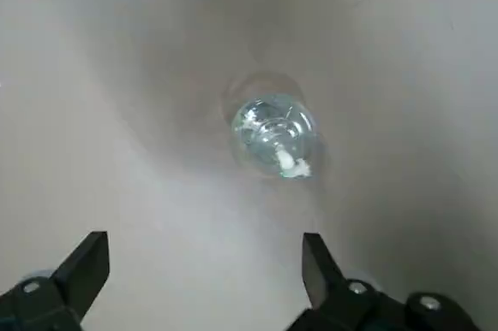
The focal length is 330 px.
Query: Is the tool tip left of the lamp at pixel (276,134)?
Result: yes
Query: In the wrist camera, up or down from the end effector centerline, how far is the lamp at pixel (276,134)? A rough figure will do. Write numbers in words.
Result: up two centimetres
Query: How far is the lamp at pixel (276,134) beyond where the jaws currently end, along the gripper axis? A rough figure will do. Write numbers in words.
Result: nineteen centimetres
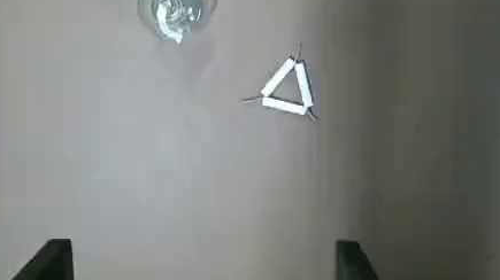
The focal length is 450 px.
Query: Is the tool tip left of the triangle at pixel (285,105)?
Result: yes
Query: How far is the triangle at pixel (285,105) beyond where the jaws currently end, along the gripper axis? A rough figure will do. Write numbers in words.
Result: forty-two centimetres
